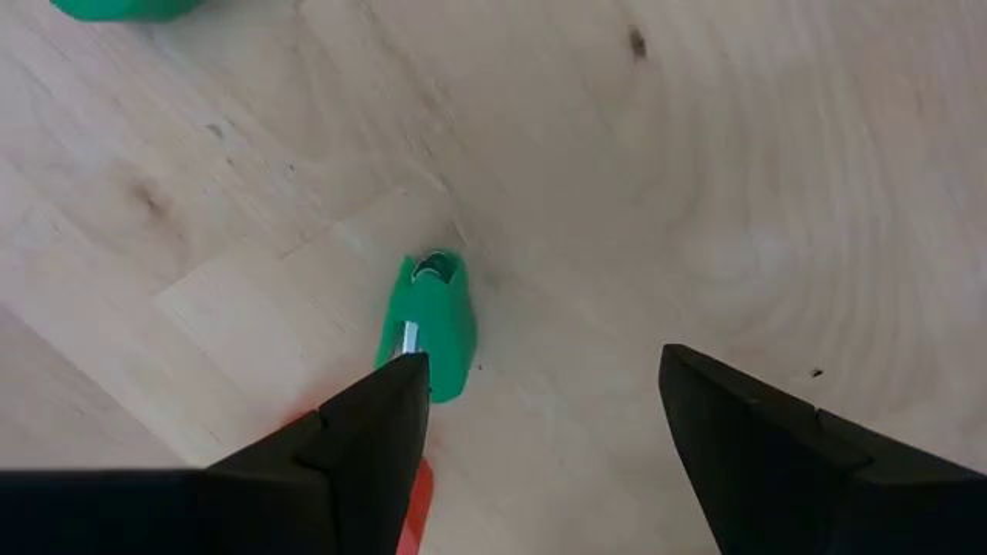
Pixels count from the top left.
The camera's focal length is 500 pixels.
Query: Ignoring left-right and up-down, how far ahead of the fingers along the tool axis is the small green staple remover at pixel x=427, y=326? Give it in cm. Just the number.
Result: 1.6
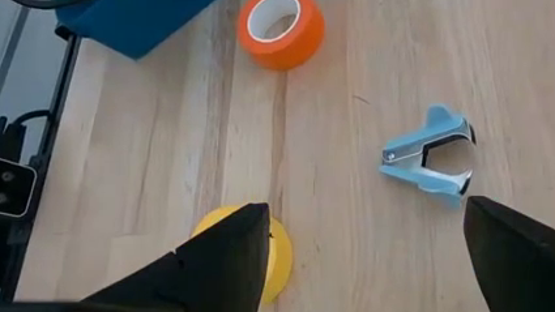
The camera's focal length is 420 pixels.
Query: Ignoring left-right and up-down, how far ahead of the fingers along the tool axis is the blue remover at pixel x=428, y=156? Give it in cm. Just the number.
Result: 13.7
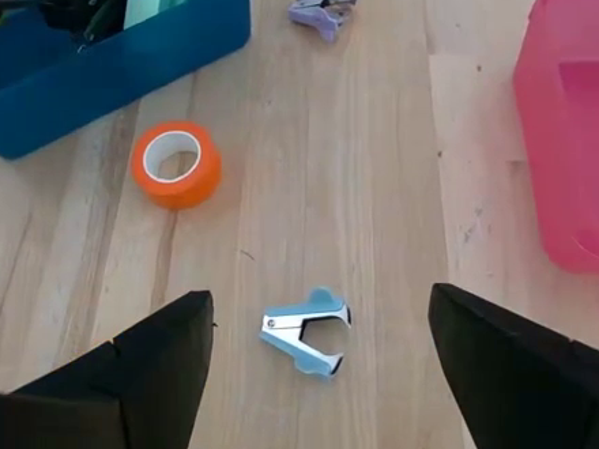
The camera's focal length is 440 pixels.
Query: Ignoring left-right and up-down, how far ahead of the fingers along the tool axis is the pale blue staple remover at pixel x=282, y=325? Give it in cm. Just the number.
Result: 13.5
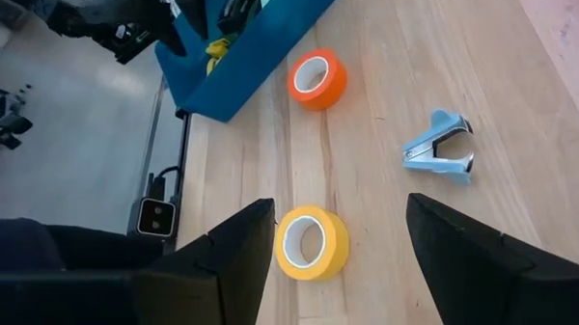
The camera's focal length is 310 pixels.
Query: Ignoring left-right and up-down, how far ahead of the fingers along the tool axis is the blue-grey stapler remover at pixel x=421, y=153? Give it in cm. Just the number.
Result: 12.9
